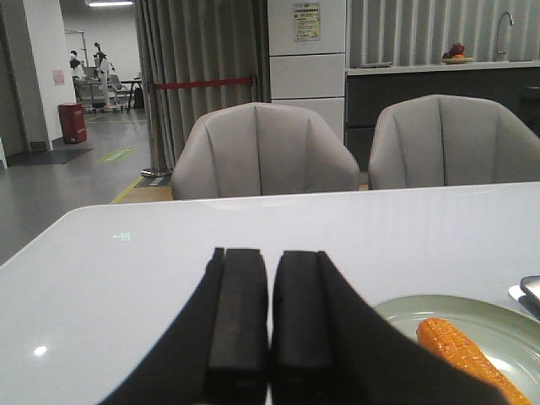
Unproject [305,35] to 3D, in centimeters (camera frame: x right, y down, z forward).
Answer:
(26.3, -110.7, 311.0)

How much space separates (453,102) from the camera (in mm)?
1202

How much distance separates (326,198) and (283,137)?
0.349 metres

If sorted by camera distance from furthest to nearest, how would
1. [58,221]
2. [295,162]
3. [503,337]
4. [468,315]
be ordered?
[295,162], [58,221], [468,315], [503,337]

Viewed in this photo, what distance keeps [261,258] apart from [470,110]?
122.9 cm

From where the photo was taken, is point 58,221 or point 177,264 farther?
point 58,221

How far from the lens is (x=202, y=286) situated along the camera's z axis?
9.5 cm

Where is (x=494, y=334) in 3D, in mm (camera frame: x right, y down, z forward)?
(217, 147, 406)

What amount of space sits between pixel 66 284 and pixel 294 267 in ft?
1.784

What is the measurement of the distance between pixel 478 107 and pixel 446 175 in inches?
8.23

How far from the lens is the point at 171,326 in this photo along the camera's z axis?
0.263ft

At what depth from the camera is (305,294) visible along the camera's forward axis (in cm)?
9.7

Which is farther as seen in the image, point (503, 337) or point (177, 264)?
point (177, 264)

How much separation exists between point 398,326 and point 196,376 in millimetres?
397

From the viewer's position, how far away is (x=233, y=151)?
44.73 inches

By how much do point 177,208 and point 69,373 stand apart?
452 millimetres

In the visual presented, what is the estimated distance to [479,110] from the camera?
1.169 metres

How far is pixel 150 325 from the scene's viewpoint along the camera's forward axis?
0.464 meters

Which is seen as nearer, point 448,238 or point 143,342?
point 143,342

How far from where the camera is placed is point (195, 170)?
1054 mm

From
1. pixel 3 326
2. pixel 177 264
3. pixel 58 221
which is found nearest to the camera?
pixel 3 326

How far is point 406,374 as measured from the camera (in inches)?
2.56

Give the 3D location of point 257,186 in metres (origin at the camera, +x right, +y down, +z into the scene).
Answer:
(-0.037, 0.006, 1.171)
